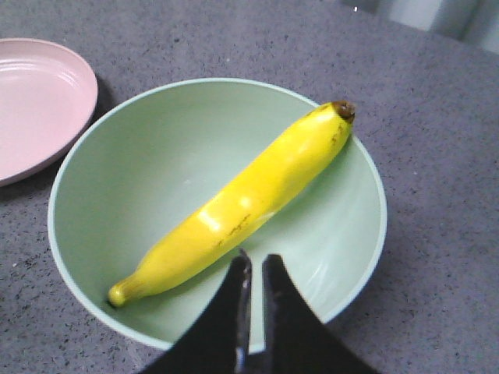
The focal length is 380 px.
### Would a person carrying the pink plate @ (47, 82) over to the banana have to move it toward the right or the left side of the photo?
A. right
B. left
A

### Is the banana supposed to come closer to the camera or go farther from the camera to get to the pink plate @ (47, 82)?
A. closer
B. farther
B

### Does the banana measure more than 7cm in width?
A. Yes
B. No
B

### In the image, should the pink plate @ (47, 82) move up or down to reach the banana?
A. down
B. up
A

